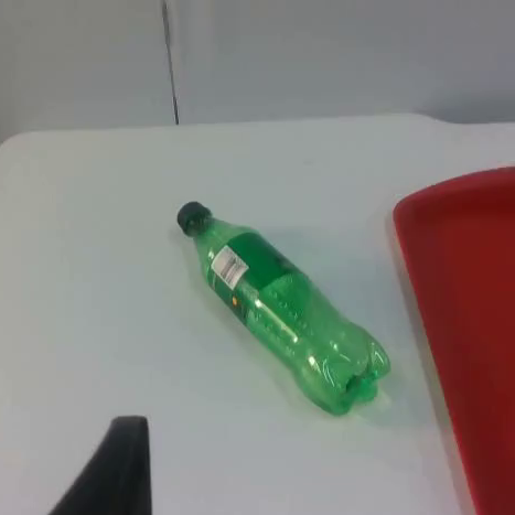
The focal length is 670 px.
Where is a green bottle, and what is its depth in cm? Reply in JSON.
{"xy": [336, 363], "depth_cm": 47.0}
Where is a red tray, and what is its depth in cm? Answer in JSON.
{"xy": [454, 225], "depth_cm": 62.0}
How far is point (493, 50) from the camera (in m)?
0.701
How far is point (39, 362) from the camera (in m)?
0.553
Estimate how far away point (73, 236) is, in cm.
66.6
